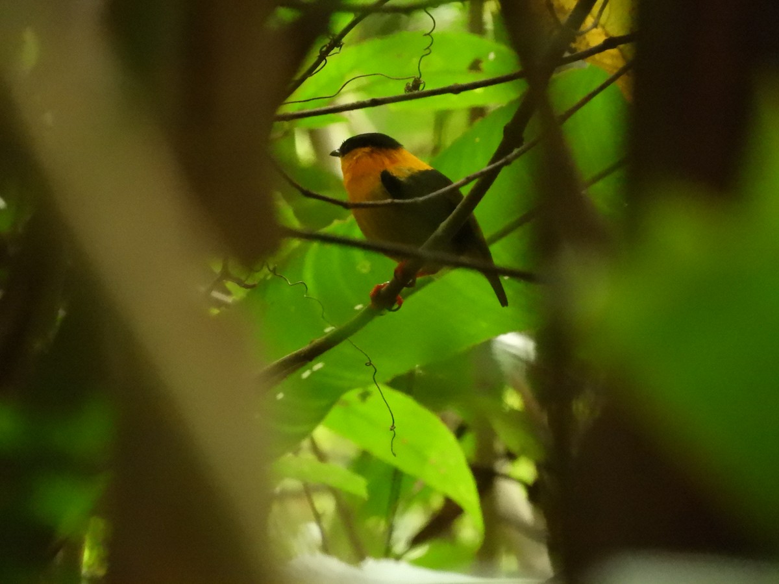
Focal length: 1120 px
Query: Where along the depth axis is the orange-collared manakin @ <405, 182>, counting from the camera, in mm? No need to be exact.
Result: Its depth is about 555 millimeters.
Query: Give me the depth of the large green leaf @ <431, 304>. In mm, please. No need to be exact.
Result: Around 504 millimeters.
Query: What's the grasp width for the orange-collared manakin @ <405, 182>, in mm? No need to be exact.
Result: Maybe 44 millimeters.
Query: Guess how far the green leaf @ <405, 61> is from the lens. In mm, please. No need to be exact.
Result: 495 millimeters, roughly.
